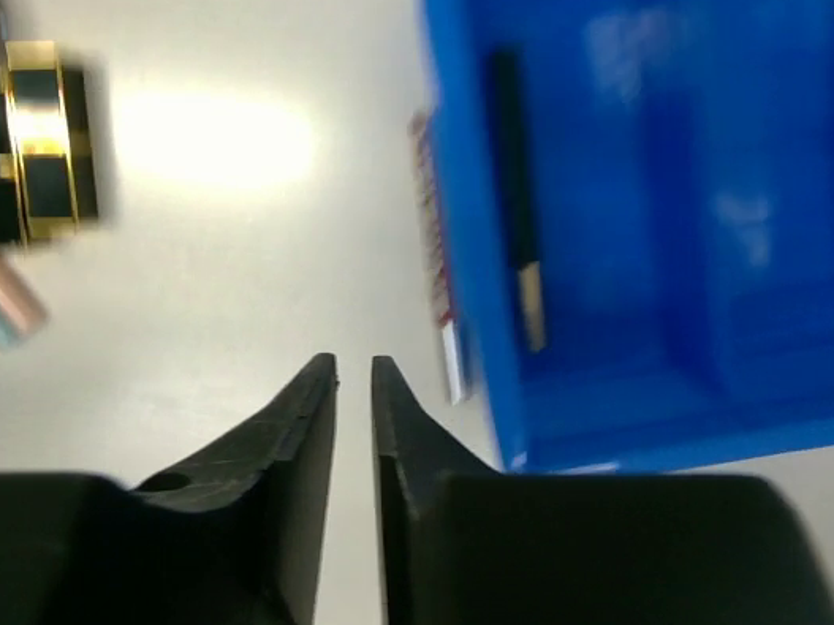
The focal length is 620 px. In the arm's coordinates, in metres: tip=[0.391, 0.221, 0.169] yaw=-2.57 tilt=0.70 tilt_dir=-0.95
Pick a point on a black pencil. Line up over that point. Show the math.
Black pencil: at (513, 222)
Going straight down, the gripper lands at: (380, 276)
Error right in the picture ≈ 0.059 m
Error up in the picture ≈ 0.026 m
Picture right, in the arm's axes = (cos(yaw), sin(yaw)) = (cos(-2.57), sin(-2.57)) = (-0.841, -0.541)
Picture up, in the arm's axes = (-sin(yaw), cos(yaw)) = (0.541, -0.841)
Move = error right * picture right + error up * picture up = 0.059 * (-0.841, -0.541) + 0.026 * (0.541, -0.841) = (-0.036, -0.054) m
Target = tip + move = (0.391, 0.221) + (-0.036, -0.054) = (0.355, 0.167) m
Length of the move = sqrt((-0.036)^2 + (-0.054)^2) = 0.065 m
Lined up before moving (within 0.02 m)? 0.065 >= 0.02, so no
